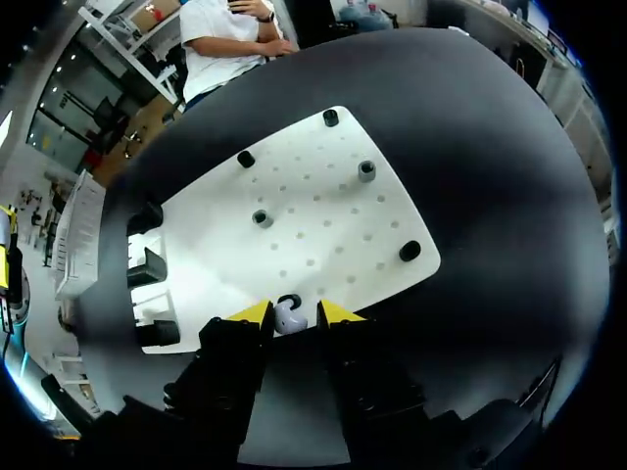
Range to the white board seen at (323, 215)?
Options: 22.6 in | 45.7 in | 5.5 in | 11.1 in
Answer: 5.5 in
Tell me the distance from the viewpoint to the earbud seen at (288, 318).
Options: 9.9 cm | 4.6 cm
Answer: 9.9 cm
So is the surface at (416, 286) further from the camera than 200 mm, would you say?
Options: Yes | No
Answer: No
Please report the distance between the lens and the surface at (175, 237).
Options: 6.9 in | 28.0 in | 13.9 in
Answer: 6.9 in
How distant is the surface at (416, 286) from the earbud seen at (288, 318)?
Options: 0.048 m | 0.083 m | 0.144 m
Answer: 0.083 m
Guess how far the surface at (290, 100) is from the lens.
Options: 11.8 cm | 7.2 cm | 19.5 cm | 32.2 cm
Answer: 19.5 cm
